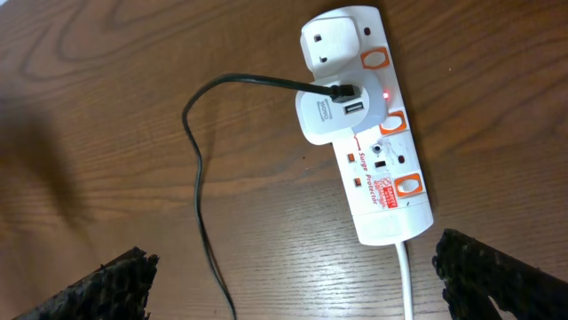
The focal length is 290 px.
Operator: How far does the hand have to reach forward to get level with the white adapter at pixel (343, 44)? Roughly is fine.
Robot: 183 millimetres
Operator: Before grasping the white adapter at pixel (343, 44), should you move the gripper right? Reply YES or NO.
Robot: YES
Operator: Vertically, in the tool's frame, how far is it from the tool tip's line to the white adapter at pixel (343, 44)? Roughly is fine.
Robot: 59 millimetres up
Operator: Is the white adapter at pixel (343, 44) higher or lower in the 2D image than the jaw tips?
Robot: higher
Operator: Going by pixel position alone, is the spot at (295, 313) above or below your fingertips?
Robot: below
